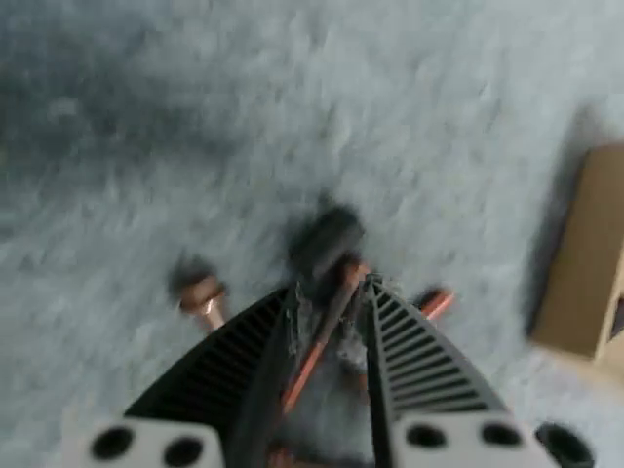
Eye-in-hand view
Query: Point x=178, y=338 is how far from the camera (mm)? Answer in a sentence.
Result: It's about 170 mm away.
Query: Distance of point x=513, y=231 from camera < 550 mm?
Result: yes
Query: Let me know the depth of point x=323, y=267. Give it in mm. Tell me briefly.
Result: 185 mm, roughly.
